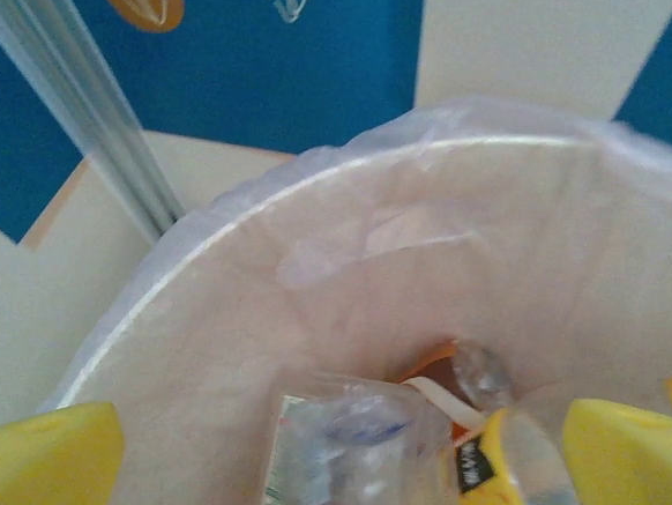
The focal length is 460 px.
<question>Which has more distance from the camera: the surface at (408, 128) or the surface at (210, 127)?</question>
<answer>surface at (210, 127)</answer>
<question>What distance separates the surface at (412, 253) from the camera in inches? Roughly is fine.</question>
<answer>8</answer>
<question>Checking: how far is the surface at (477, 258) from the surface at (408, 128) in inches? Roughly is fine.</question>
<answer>3</answer>
